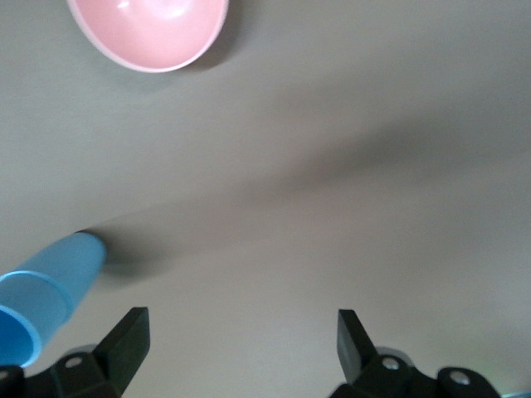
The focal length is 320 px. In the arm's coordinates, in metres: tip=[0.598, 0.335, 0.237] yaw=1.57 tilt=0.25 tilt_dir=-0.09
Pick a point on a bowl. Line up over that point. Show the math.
Bowl: pixel (153, 36)
Where the gripper would land: (260, 177)
Error right in the picture ~ -0.103 m
Error up in the picture ~ 0.155 m
Picture right, in the arm's axes = (cos(yaw), sin(yaw)) = (cos(1.57), sin(1.57)) = (0.001, 1.000)
Picture up, in the arm's axes = (-sin(yaw), cos(yaw)) = (-1.000, 0.001)
Move = error right * picture right + error up * picture up = -0.103 * (0.001, 1.000) + 0.155 * (-1.000, 0.001) = (-0.155, -0.103) m
Target = tip + move = (0.598, 0.335) + (-0.155, -0.103) = (0.443, 0.232) m
Distance to move = sqrt((-0.155)**2 + (-0.103)**2) = 0.186 m
Lined up before moving (within 0.02 m)? 0.186 >= 0.02, so no
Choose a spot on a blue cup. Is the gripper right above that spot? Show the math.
Blue cup: pixel (43, 292)
Where the gripper would land: (260, 177)
Error right in the picture ~ -0.205 m
Error up in the picture ~ -0.073 m
Picture right, in the arm's axes = (cos(yaw), sin(yaw)) = (cos(1.57), sin(1.57)) = (0.001, 1.000)
Picture up, in the arm's axes = (-sin(yaw), cos(yaw)) = (-1.000, 0.001)
Move = error right * picture right + error up * picture up = -0.205 * (0.001, 1.000) + (-0.073) * (-1.000, 0.001) = (0.073, -0.205) m
Target = tip + move = (0.598, 0.335) + (0.073, -0.205) = (0.671, 0.130) m
Distance to move = sqrt(0.073**2 + (-0.205)**2) = 0.218 m
Lined up (within 0.02 m)? 0.218 >= 0.02, so no
